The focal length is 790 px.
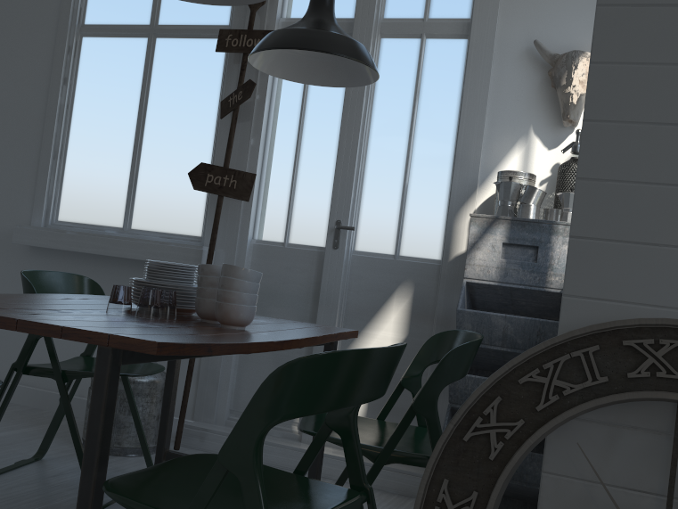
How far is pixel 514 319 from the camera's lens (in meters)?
3.62

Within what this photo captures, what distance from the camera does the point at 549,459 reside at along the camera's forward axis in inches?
77.2

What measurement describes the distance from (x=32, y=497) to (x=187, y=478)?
72.4 inches

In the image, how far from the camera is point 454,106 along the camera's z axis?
4595 millimetres

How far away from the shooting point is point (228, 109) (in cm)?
489

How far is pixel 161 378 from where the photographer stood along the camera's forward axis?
452 cm

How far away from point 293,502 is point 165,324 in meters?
0.80

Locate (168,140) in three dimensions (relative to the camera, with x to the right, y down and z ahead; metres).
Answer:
(-1.13, -0.76, 5.27)

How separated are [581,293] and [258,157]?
327 centimetres

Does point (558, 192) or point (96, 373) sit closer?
point (96, 373)

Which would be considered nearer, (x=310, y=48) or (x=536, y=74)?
(x=310, y=48)

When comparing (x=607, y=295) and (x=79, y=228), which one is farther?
(x=79, y=228)

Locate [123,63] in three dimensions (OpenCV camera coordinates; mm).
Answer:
(-1480, -1309, 5441)

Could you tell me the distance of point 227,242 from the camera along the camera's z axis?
497 centimetres

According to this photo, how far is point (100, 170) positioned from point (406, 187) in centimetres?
219

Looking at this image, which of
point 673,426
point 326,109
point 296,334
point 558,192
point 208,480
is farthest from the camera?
point 326,109

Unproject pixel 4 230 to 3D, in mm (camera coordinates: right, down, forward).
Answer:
(-2375, -170, 5626)

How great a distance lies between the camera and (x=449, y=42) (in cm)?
464

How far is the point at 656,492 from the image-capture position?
187 cm

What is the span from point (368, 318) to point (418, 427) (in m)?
1.49

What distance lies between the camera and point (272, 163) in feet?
16.4

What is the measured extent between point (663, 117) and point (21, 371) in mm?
2862

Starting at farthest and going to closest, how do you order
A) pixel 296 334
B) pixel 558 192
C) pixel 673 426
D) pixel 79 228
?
pixel 79 228 > pixel 558 192 > pixel 296 334 > pixel 673 426
